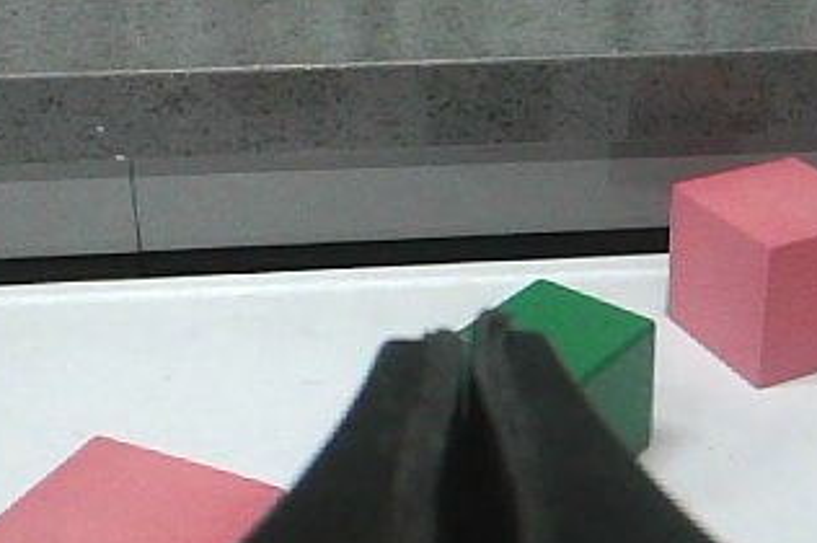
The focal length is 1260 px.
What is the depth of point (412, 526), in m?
0.08
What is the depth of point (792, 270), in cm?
45.4
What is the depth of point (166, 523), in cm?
31.4
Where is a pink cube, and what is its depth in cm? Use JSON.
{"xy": [784, 252], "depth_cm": 44.9}
